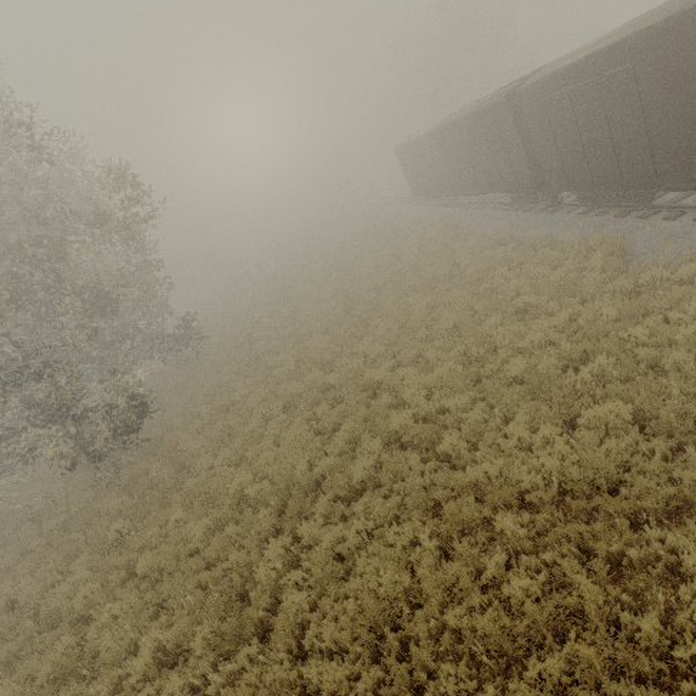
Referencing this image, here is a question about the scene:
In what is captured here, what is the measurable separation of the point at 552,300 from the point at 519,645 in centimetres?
947

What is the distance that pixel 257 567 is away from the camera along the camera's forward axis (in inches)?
353

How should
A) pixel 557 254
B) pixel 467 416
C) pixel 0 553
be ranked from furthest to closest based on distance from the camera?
pixel 0 553
pixel 557 254
pixel 467 416

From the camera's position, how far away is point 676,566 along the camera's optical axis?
5291 millimetres

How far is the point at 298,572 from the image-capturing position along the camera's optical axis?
7.90 meters

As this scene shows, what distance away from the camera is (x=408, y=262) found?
73.8ft

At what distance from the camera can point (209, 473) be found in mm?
13500

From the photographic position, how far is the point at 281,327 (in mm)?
23416

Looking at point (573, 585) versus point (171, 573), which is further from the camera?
point (171, 573)

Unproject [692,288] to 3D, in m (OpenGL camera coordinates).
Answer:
(7.21, 1.24, -9.19)

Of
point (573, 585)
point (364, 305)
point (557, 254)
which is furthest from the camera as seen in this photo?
point (364, 305)

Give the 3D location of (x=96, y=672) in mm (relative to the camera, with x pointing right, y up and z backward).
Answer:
(-4412, -5728, -8301)

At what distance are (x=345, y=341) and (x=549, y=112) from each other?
33.5 ft

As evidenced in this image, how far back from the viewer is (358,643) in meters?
6.20

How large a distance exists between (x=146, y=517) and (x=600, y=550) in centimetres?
1163

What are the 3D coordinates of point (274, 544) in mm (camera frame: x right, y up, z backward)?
(-1365, -3700, -8660)

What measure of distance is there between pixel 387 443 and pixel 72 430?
10.4 m

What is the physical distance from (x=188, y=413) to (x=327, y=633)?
13.2 m

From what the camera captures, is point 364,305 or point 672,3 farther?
point 364,305

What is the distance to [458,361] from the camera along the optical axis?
39.5ft

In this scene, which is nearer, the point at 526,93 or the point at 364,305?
the point at 526,93
